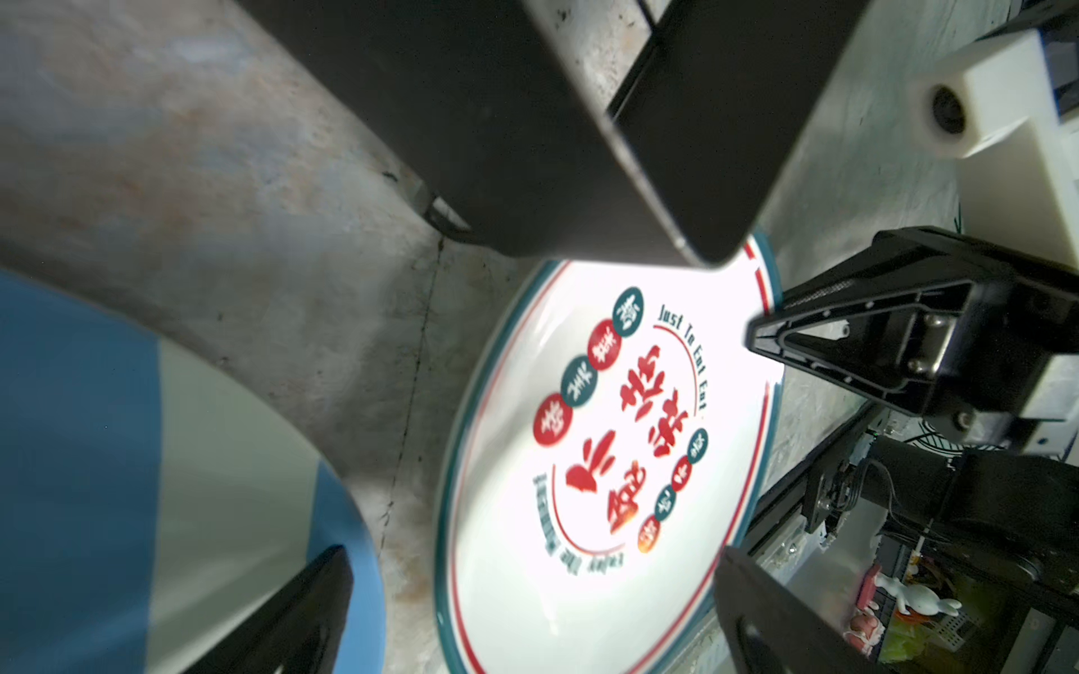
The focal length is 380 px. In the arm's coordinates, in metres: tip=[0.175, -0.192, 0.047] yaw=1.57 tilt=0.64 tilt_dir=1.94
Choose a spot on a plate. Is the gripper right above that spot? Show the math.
Plate: at (612, 433)
Where the gripper would land: (479, 494)
Offset right in the picture ≈ 0.062 m
Offset up in the picture ≈ 0.001 m
Picture right, in the arm's axes = (cos(yaw), sin(yaw)) = (cos(1.57), sin(1.57)) = (0.001, 1.000)
Picture up, in the arm's axes = (-sin(yaw), cos(yaw)) = (-1.000, 0.001)
Move = offset right × picture right + offset up × picture up = 0.062 × (0.001, 1.000) + 0.001 × (-1.000, 0.001) = (-0.001, 0.062) m
Target = tip + move = (0.175, -0.192) + (-0.001, 0.062) = (0.174, -0.130) m
Distance to move = √((-0.001)² + 0.062²) = 0.062 m
Lined up (within 0.02 m)? 0.062 ≥ 0.02, so no
